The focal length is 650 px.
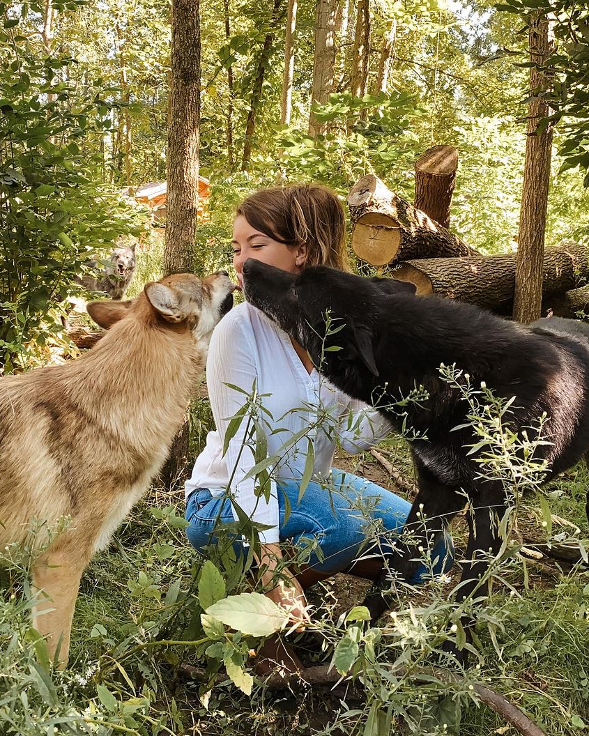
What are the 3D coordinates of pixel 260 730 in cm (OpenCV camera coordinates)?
(-12, 125, 228)

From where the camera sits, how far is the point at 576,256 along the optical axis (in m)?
6.83

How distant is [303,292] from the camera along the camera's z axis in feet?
9.08

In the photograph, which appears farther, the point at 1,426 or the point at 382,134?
the point at 382,134

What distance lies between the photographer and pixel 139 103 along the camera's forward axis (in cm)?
378

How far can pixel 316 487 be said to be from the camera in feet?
9.25

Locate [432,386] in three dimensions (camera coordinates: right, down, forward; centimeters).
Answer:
(54, 7, 259)

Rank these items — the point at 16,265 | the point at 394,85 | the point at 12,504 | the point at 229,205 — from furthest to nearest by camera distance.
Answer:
the point at 394,85
the point at 229,205
the point at 16,265
the point at 12,504

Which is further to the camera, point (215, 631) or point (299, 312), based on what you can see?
point (299, 312)

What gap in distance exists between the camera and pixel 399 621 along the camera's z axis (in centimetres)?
131

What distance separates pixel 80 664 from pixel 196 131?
3283mm

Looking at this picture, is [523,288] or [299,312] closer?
[299,312]

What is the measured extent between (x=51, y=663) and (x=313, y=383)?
1.46 m

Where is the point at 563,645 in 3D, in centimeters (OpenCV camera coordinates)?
(103, 107, 258)

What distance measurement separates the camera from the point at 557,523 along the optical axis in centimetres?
380

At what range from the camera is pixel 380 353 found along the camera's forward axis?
268 cm

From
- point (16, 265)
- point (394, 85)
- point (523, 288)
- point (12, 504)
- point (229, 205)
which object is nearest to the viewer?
point (12, 504)

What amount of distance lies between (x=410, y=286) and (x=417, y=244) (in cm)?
334

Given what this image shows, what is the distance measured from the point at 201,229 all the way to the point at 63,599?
15.0 ft

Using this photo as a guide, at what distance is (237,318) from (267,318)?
0.20m

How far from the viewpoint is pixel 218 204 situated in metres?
7.48

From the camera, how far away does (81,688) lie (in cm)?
197

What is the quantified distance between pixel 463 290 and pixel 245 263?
354 cm
